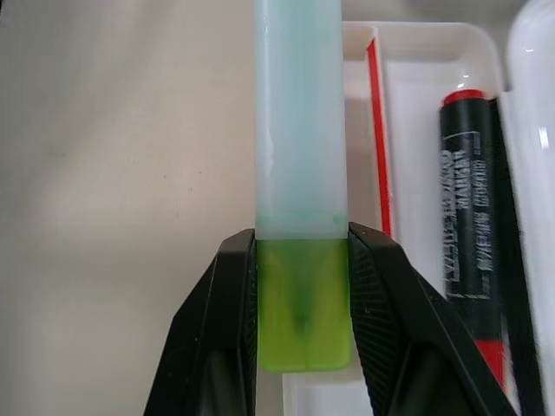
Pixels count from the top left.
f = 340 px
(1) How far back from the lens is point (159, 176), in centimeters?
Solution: Roughly 15.4 cm from the viewpoint.
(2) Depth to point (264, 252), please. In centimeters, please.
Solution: The camera is 8.7 cm from point (264, 252).
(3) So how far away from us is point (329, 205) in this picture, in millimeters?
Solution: 86 mm or so.
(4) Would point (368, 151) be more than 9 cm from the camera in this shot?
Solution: yes
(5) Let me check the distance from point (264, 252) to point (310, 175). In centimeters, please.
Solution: Around 2.3 cm, point to point.
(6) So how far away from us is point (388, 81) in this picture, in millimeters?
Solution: Roughly 148 mm.
